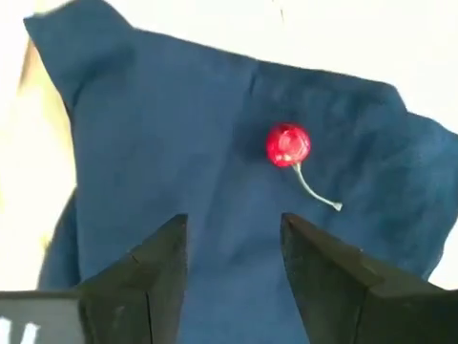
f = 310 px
Give me the width of the red berry at <289, 142>, please. -> Around 2.1 centimetres, I'd say.
What distance separates the red berry at <289, 142> from the camera? -> 15.2 centimetres.
